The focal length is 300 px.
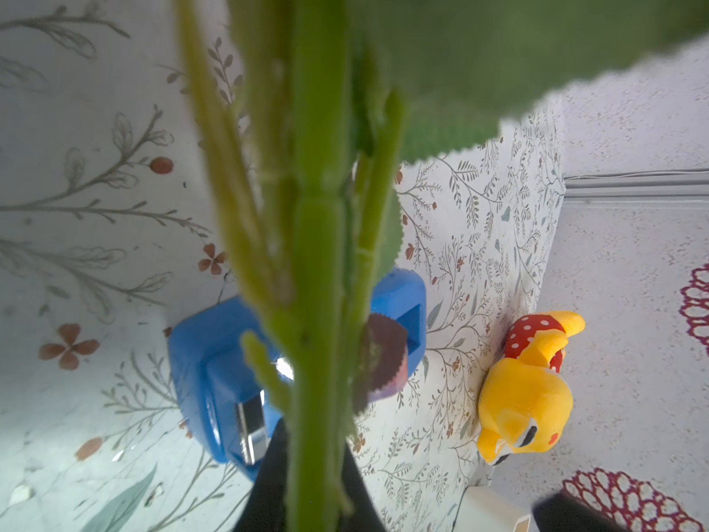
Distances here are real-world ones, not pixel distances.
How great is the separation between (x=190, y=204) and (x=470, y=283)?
0.287m

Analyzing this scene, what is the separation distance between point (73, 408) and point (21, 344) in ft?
0.082

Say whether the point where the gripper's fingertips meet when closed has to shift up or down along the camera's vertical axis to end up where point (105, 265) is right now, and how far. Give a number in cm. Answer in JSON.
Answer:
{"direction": "up", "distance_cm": 5.0}

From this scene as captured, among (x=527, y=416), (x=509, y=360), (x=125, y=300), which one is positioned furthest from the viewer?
(x=509, y=360)

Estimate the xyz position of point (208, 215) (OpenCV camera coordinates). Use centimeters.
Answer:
(-5.7, -1.8, 10.8)

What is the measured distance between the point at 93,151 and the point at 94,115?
0.40 inches

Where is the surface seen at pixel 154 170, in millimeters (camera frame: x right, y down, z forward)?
(-68, -31, 93)

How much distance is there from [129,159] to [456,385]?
0.341 metres

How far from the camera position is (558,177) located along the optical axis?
557 mm

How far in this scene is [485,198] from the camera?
0.320 m

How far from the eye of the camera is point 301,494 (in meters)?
0.056

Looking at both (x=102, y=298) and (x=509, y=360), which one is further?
(x=509, y=360)

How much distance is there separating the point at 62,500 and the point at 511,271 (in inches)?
18.08

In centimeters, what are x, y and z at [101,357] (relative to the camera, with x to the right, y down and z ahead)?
(-8.4, 2.8, 8.8)

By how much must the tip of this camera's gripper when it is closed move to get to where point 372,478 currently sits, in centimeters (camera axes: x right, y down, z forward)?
(2.5, 9.8, 13.1)

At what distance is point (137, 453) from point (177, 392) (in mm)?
24

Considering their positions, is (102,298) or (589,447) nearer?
(102,298)

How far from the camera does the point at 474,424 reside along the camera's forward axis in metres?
0.398

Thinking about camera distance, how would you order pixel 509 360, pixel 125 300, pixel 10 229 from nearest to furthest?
pixel 10 229 < pixel 125 300 < pixel 509 360

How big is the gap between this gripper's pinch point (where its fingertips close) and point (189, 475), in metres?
0.067

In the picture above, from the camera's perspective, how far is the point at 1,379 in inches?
2.78

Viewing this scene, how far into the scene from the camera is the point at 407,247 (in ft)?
0.704

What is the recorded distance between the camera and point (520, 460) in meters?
0.572

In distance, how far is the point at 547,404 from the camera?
34.6cm

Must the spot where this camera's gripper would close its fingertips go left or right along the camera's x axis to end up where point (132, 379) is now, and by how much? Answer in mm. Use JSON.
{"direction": "left", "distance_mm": 65}

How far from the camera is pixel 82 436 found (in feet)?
0.283

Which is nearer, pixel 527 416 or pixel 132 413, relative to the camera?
pixel 132 413
